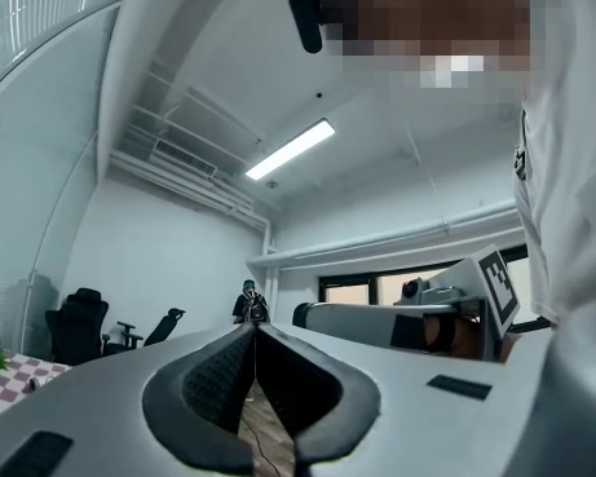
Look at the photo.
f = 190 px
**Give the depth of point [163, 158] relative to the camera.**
6.7 feet.

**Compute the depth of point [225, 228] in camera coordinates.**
11.2 feet.

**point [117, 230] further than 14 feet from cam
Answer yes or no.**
No.

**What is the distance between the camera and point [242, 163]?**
9.7 feet.

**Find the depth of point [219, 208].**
10.1 feet.

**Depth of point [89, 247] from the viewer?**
5.2 feet.

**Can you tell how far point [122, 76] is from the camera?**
2.7 feet.

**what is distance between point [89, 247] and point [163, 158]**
5.1 feet.

